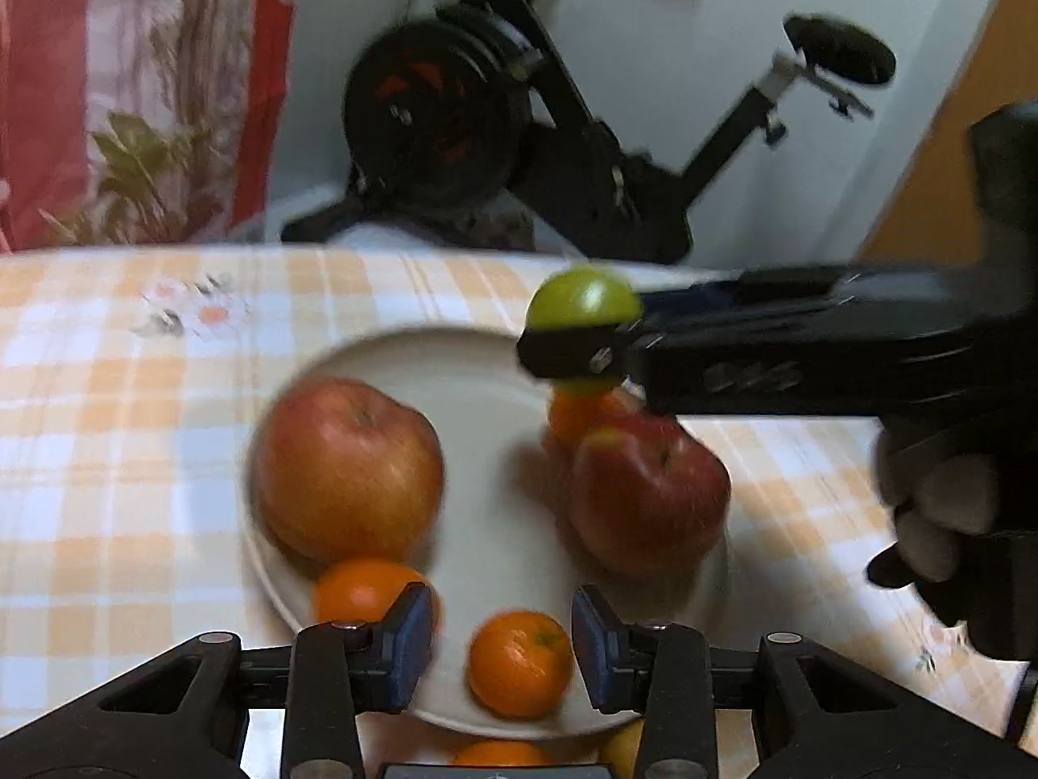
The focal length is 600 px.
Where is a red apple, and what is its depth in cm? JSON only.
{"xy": [647, 489], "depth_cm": 20.7}
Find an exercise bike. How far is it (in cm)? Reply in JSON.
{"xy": [440, 130], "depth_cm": 113.8}
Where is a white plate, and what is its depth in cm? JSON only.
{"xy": [499, 551], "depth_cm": 23.6}
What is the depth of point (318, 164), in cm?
136.2
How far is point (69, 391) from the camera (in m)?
0.23
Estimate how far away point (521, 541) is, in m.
0.24
